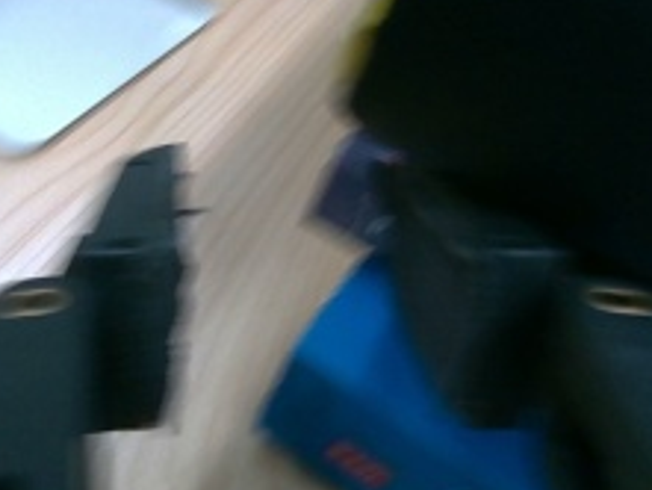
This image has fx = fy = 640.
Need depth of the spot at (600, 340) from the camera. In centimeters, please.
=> Its depth is about 6.9 cm.
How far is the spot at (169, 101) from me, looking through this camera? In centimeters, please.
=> It's 18.2 cm away.
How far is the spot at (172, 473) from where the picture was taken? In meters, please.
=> 0.123 m from the camera.
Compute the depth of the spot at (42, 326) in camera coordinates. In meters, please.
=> I'd say 0.067 m.
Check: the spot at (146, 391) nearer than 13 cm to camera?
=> Yes
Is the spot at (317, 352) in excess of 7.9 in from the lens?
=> No
